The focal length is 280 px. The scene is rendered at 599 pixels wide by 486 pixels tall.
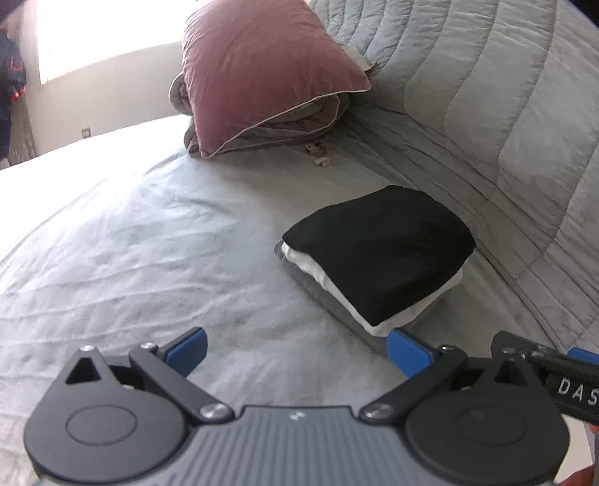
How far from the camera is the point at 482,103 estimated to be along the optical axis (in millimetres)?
344

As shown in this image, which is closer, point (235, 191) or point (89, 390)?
point (89, 390)

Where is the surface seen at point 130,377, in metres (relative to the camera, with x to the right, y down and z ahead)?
(-0.060, 0.042, 0.082)

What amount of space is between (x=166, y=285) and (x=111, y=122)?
2.226 meters

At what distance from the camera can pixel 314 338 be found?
312 mm

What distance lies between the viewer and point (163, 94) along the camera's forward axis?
173.3 cm

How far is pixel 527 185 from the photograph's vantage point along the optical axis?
0.300 metres

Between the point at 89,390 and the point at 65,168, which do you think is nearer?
the point at 89,390

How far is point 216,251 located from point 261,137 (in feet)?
1.507

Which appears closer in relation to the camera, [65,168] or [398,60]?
[398,60]

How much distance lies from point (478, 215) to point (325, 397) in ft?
1.284

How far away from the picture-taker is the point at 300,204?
0.505 meters

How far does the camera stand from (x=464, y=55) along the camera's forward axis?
14.21 inches

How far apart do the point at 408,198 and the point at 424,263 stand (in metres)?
0.108

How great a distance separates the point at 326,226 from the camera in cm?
29.5

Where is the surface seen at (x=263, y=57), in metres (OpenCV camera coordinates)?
(-0.068, -0.414, 0.449)

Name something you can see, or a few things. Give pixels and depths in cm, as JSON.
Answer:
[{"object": "pink pillow", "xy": [261, 74], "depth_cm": 46.4}, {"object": "black garment", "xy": [378, 250], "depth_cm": 25.9}, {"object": "bed sheet", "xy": [131, 243], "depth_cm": 42.4}]

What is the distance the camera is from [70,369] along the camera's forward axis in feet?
0.219
